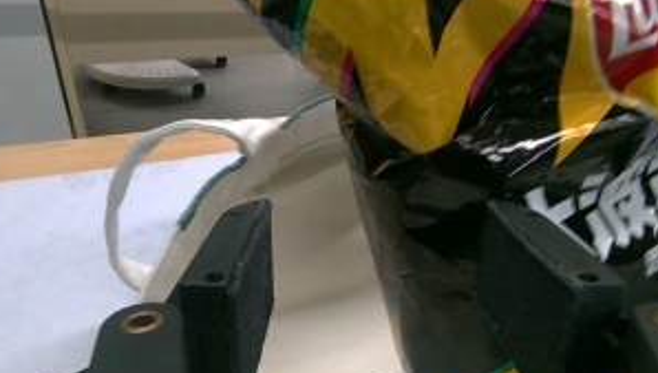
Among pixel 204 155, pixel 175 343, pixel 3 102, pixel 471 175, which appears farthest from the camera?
pixel 3 102

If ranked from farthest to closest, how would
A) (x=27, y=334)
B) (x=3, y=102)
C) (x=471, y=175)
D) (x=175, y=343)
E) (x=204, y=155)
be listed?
(x=3, y=102) → (x=204, y=155) → (x=27, y=334) → (x=471, y=175) → (x=175, y=343)

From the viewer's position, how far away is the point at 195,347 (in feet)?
0.235

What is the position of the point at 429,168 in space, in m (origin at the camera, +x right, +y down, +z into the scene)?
(0.020, -0.003, 0.097)

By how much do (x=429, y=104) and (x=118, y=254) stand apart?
0.599ft

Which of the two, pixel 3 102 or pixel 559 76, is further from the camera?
pixel 3 102

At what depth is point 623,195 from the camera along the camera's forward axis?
0.106m

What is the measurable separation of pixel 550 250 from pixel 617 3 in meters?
0.067

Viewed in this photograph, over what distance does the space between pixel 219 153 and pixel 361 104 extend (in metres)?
0.357

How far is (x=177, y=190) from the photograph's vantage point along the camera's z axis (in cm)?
38.3

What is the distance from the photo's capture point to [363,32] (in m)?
0.105

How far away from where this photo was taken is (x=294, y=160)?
0.779 feet

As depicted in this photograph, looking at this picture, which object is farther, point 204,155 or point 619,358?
point 204,155

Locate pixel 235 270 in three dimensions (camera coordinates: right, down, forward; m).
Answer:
(-0.015, 0.013, 0.076)

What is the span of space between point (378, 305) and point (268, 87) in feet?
6.154

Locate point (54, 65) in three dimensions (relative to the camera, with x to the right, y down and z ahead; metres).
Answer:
(-0.713, -0.314, 1.248)

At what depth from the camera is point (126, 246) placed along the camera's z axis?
32.3 cm

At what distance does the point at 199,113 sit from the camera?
1.801m

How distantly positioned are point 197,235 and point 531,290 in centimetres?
13.6

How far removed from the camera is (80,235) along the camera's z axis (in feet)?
1.070

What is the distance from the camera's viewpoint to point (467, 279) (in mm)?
107

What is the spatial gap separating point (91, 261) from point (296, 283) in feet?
0.454

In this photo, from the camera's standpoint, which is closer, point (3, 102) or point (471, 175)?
point (471, 175)
